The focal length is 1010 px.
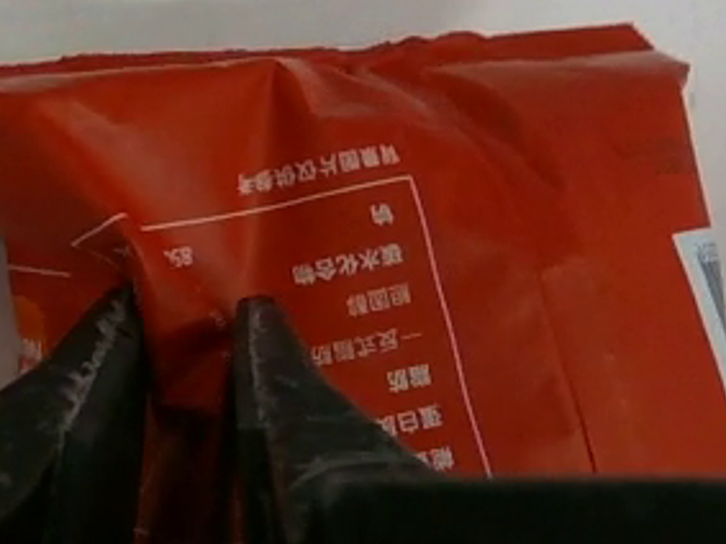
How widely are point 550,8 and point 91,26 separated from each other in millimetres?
158

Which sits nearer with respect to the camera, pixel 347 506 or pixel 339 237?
pixel 347 506

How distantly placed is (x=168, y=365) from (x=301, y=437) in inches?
1.92

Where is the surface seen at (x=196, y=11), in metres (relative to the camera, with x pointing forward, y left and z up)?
(0.210, 0.036, 0.056)

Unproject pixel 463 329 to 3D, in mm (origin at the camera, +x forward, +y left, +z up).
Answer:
(163, -15, -9)

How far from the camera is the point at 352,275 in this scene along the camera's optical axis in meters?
0.155

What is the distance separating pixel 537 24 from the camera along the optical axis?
0.298 m

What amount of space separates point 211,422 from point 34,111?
0.161 ft

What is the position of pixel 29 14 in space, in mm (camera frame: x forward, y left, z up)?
(182, 63, 49)

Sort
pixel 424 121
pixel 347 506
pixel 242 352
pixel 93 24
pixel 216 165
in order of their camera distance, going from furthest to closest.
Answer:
pixel 93 24 > pixel 424 121 > pixel 216 165 > pixel 242 352 > pixel 347 506

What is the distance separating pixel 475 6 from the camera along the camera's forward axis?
278mm

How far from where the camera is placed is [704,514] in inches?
1.42

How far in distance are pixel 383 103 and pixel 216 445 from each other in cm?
6.5

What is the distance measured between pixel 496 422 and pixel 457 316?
0.017 metres

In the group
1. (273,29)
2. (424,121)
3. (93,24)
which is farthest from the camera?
(273,29)

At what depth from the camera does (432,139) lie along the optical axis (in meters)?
0.166

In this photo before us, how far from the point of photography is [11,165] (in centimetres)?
13.9

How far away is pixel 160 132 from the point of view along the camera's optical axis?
14.3cm

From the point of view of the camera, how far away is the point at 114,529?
101mm

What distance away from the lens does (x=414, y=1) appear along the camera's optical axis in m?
0.259

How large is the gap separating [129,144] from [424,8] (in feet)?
0.469

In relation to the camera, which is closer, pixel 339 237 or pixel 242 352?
pixel 242 352
